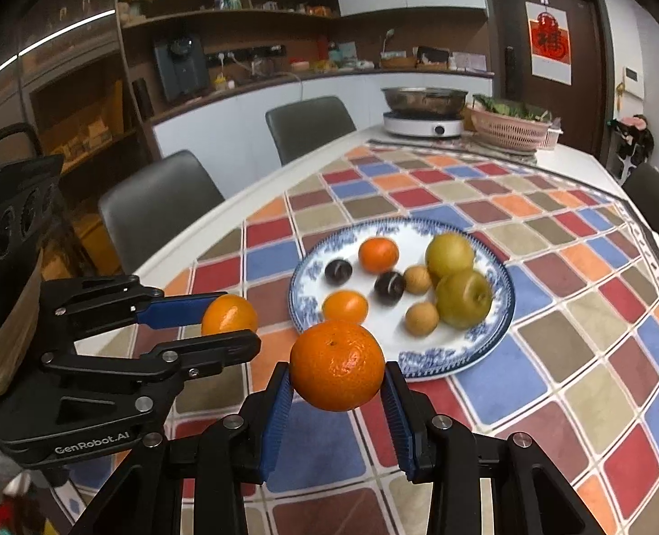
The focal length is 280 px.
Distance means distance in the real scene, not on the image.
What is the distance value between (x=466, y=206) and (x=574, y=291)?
0.203m

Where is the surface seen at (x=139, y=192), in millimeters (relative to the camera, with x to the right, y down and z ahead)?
(-563, -236, 673)

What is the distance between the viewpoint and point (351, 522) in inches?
4.48

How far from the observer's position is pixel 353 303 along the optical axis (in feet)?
0.723

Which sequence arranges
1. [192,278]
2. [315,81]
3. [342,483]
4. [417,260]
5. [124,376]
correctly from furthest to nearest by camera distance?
1. [315,81]
2. [192,278]
3. [417,260]
4. [342,483]
5. [124,376]

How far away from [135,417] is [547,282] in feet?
1.125

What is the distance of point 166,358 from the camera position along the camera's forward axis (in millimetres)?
94

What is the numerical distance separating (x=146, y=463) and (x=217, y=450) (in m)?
0.022

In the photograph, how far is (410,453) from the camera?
0.062 meters

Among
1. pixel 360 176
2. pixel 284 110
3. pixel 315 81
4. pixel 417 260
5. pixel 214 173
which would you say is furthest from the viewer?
pixel 315 81

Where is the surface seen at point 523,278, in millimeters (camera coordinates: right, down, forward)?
(205, 6, 245)

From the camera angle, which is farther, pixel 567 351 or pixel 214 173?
pixel 214 173

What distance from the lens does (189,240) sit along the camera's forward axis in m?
0.428

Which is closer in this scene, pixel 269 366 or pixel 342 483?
pixel 342 483

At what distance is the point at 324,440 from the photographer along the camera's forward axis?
0.530ft

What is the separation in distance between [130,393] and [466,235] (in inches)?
12.80

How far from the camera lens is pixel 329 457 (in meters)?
0.151

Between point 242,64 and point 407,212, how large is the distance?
1.546 metres

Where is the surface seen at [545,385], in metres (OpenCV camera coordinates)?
(0.167, 0.086, 0.154)

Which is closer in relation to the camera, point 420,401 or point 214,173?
point 420,401

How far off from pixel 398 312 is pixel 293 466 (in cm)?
15.2

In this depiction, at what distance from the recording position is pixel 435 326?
0.202 metres

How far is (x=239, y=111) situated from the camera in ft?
3.248
